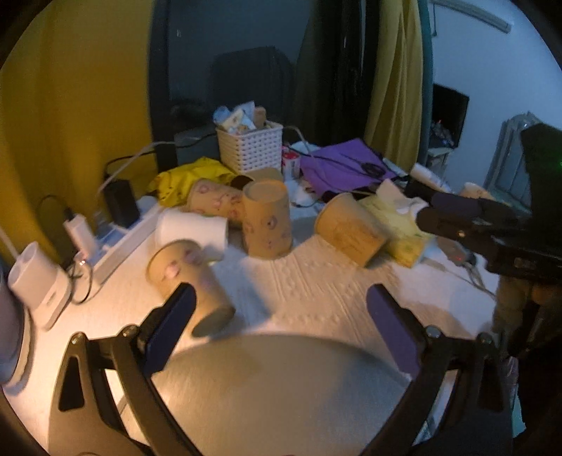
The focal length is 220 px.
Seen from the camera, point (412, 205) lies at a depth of 28.0 cm.
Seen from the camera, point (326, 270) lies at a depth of 26.4 cm.
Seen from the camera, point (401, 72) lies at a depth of 65.1 cm.
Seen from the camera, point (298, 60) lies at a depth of 76.3 cm.
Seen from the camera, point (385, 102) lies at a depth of 76.4 cm.
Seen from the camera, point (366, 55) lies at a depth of 65.7 cm.
